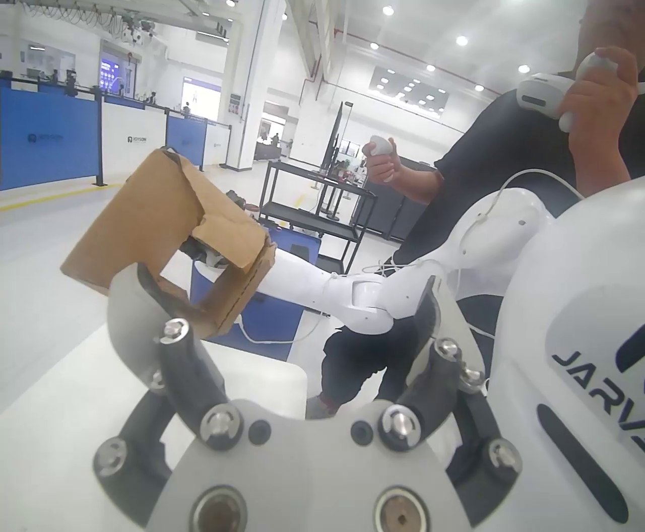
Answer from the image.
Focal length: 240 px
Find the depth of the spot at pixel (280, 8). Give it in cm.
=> Around 469.7 centimeters.
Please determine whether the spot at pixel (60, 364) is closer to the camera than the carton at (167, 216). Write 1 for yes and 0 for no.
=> 0
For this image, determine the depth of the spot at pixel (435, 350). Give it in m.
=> The spot at pixel (435, 350) sits about 0.079 meters away.
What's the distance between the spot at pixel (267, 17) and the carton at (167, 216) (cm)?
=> 676.0 centimeters
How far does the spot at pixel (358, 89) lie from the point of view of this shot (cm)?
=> 604.6 centimeters.
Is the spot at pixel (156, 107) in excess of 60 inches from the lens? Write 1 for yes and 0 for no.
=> 1
